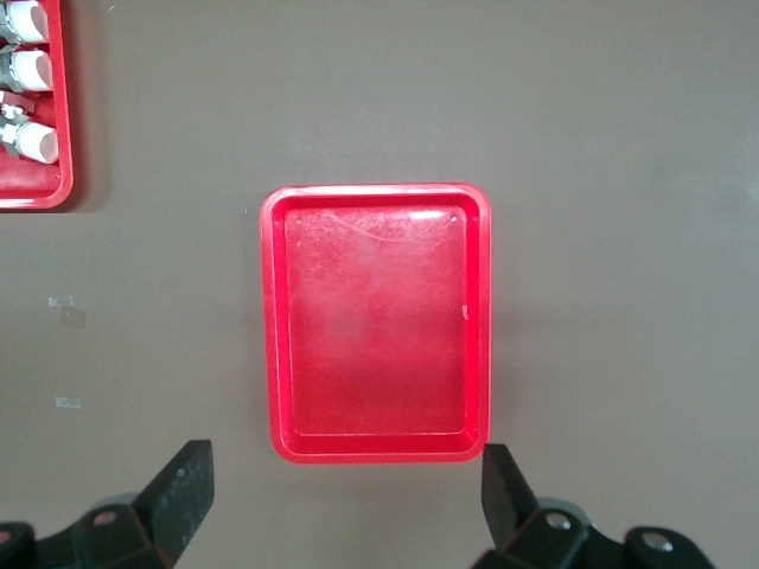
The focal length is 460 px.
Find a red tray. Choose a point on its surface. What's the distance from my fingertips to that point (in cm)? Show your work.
Where the fingertips would meet: at (352, 453), depth ≈ 16.4 cm
Red tray: at (377, 269), depth ≈ 56.0 cm
Ahead = object depth - fingertip depth = 56.0 - 16.4 = 39.6 cm
Right of the fingertips ≈ 0.5 cm
Down from the fingertips ≈ -8.0 cm
Distance = √(ahead² + right² + down²) = √(39.6² + 0.5² + (-8.0)²) = 40.4 cm
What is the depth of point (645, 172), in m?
0.54
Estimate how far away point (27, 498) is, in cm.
60.0
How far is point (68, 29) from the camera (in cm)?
53.7
